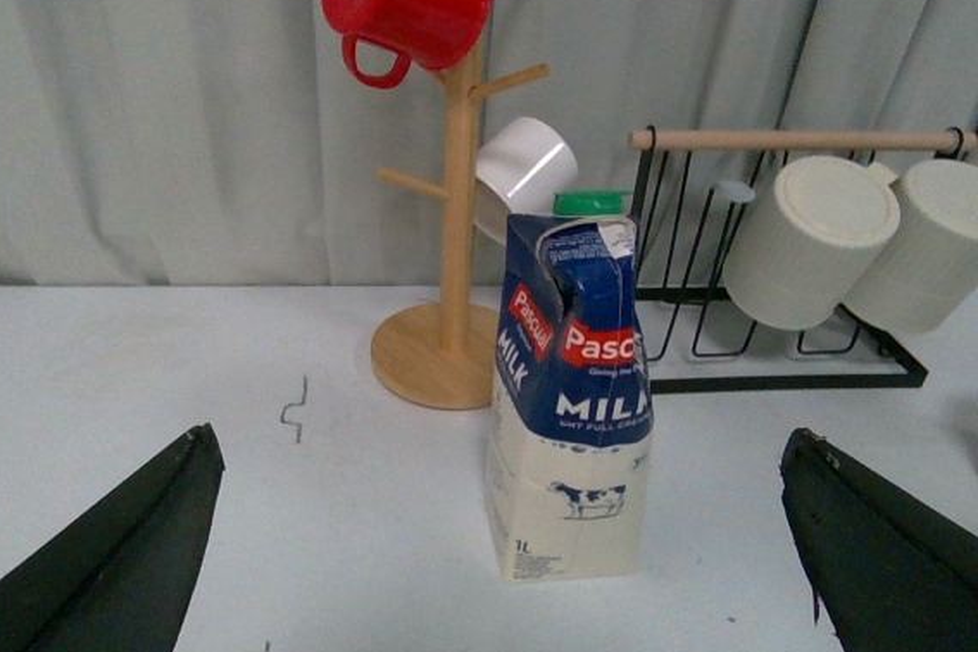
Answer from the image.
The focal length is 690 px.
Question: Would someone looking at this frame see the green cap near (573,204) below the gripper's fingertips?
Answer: no

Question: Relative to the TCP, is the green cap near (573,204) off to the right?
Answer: yes

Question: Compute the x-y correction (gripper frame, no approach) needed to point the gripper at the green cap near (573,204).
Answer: right: 5.5 cm, down: 4.8 cm

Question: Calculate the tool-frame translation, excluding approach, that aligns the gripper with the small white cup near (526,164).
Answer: right: 6.0 cm, down: 9.0 cm

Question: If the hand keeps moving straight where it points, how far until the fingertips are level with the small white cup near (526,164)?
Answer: 36.5 cm

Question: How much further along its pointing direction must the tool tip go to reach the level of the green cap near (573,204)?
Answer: 19.9 cm

